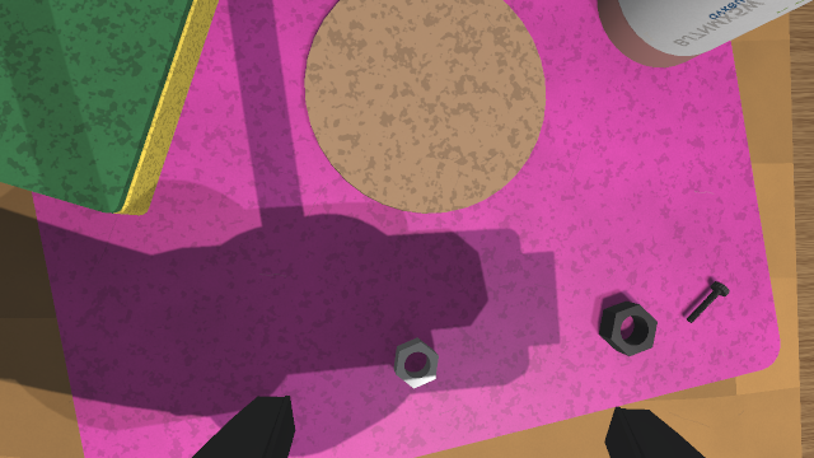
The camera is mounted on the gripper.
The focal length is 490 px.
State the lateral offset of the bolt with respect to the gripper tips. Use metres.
0.121 meters right
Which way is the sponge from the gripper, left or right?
Left
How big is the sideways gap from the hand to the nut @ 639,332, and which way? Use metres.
0.085 meters right
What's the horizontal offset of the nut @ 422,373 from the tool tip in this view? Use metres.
0.008 meters left
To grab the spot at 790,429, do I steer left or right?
Right
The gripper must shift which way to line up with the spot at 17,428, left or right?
Left
